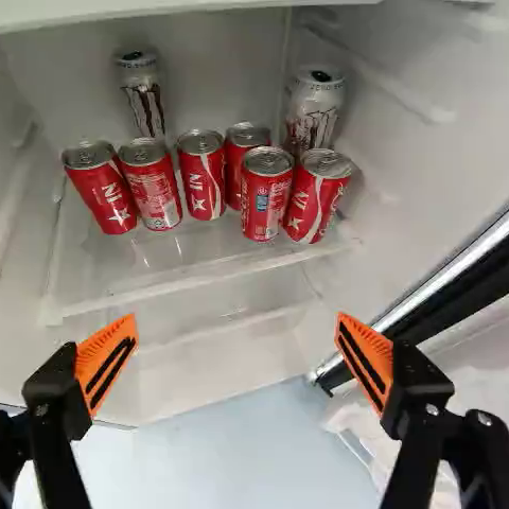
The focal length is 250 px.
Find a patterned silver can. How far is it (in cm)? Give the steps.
Position in the image: (137, 64)
Opposite edges: (125, 96), (161, 91)
Apparent size = sqrt((161 - 125)^2 + (96 - 91)^2) = 36 px
Physical size ≈ 4.5 cm
Depth = focal length * physical size / apparent size = 250 * 4.5 / 36 = 31.2 cm
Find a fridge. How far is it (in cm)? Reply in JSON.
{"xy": [5, 273], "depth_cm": 23.6}
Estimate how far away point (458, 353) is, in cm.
22.8
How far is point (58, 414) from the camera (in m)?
0.104
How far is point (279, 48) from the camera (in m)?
0.371
